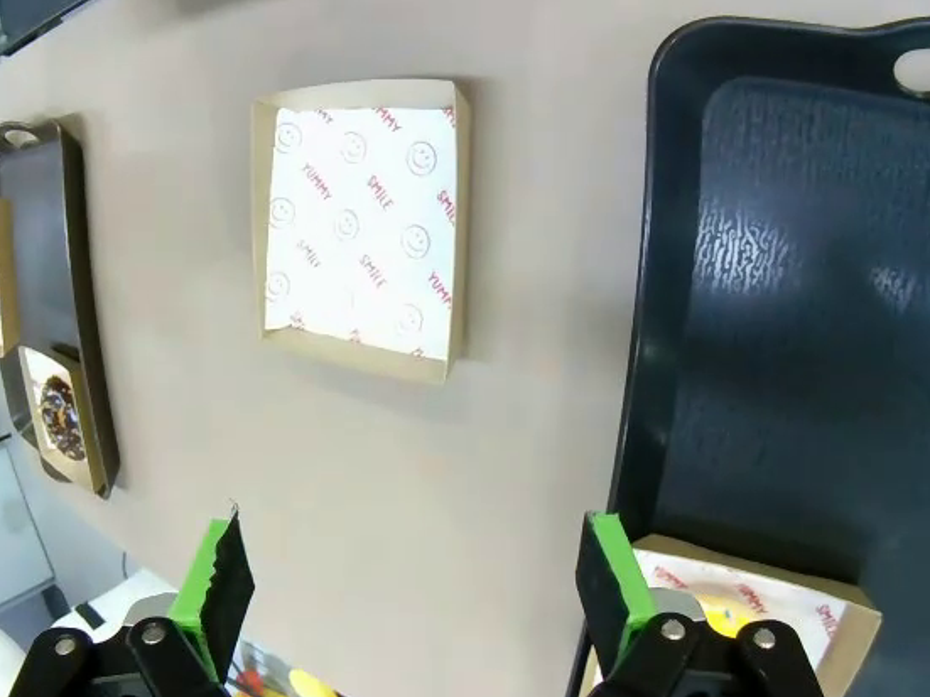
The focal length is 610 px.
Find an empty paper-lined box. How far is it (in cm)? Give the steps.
Pixel: (367, 230)
Edge pixels: (361, 81), (361, 368)
Apparent span = 368 - 81 = 287 px
Actual span ≈ 15.6 cm
Depth = focal length × actual span / apparent span = 610 × 15.6 / 287 = 33.2 cm
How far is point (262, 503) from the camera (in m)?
0.458
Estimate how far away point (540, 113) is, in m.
0.257
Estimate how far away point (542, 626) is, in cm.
33.4
